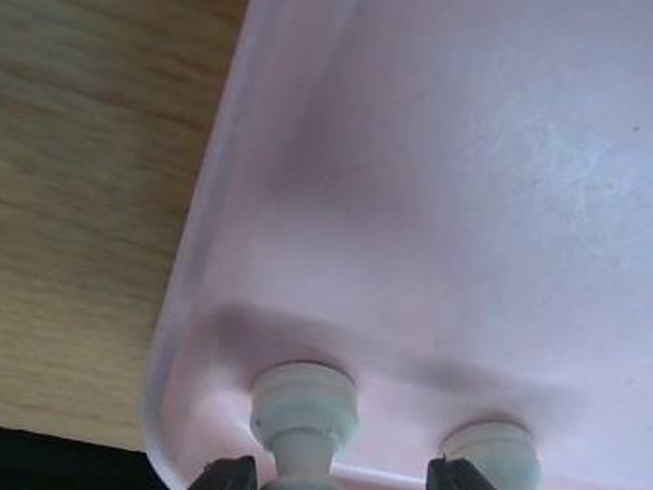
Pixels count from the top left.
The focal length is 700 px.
**Compute the depth of the spot at pixel 62,268 in camera coordinates. Use a full sentence.**
The spot at pixel 62,268 is at a depth of 94 millimetres.

**Does the spot at pixel 71,107 sit beyond the 50 millimetres mark from the camera? True or false?**
true

**What's the distance from my viewpoint to the spot at pixel 187,178? Use a full sentence.**
The z-distance from the camera to the spot at pixel 187,178 is 84 millimetres.

**i need the depth for the spot at pixel 272,407
Use a full sentence.**
The spot at pixel 272,407 has a depth from the camera of 99 millimetres.

